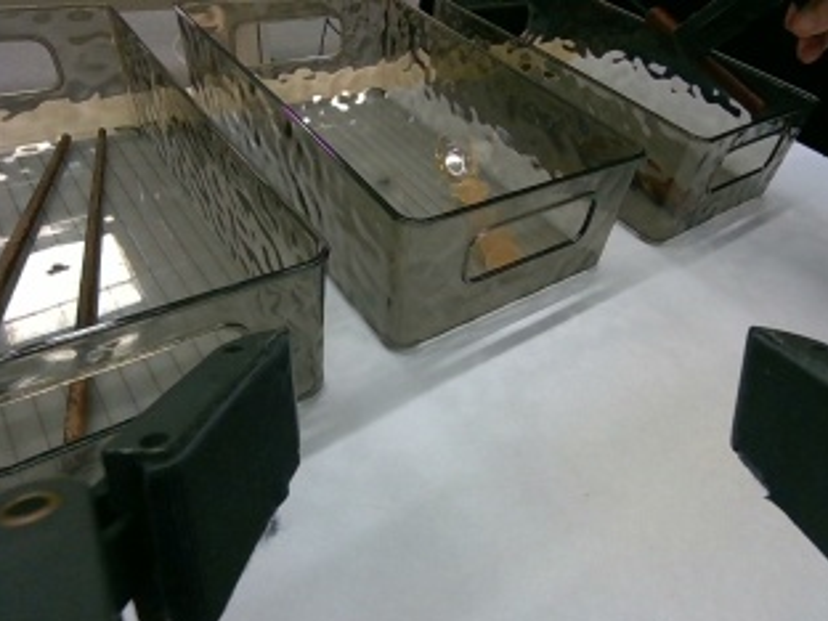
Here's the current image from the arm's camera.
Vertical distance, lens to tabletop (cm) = 20.6
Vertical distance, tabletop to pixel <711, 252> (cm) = 0.0
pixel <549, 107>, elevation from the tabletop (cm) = 6.9
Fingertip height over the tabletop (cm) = 12.4
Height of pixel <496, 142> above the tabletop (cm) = 2.6
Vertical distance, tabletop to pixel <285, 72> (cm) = 2.3
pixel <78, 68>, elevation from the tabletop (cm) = 4.4
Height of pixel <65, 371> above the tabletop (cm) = 6.6
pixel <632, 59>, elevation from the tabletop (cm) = 4.4
